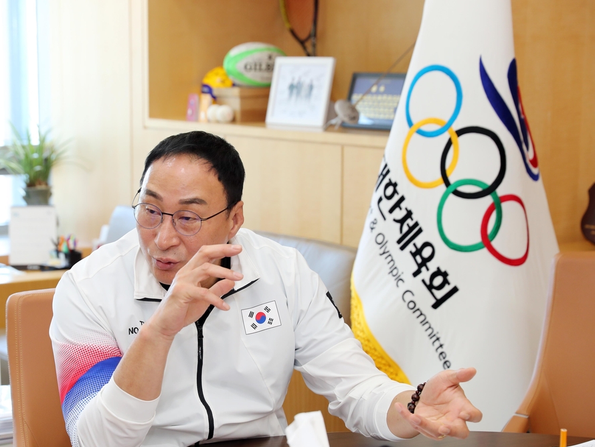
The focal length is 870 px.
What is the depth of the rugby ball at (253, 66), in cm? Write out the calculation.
Endpoints: (225, 55), (284, 55)
Actual span ≈ 26.9 cm
Apparent span = 284 - 225 = 59 px
Distance = focal length * actual span / apparent span = 870 * 26.9 / 59 = 396.7 cm
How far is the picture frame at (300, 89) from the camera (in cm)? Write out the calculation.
Endpoints: (300, 57), (300, 128)
Actual span ≈ 30.2 cm
Apparent span = 128 - 57 = 71 px
Distance = focal length * actual span / apparent span = 870 * 30.2 / 71 = 370.1 cm
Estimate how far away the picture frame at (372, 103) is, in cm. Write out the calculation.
Endpoints: (342, 124), (405, 74)
Actual span ≈ 31.5 cm
Apparent span = sqrt((405 - 342)^2 + (124 - 74)^2) = 80 px
Distance = focal length * actual span / apparent span = 870 * 31.5 / 80 = 342.6 cm
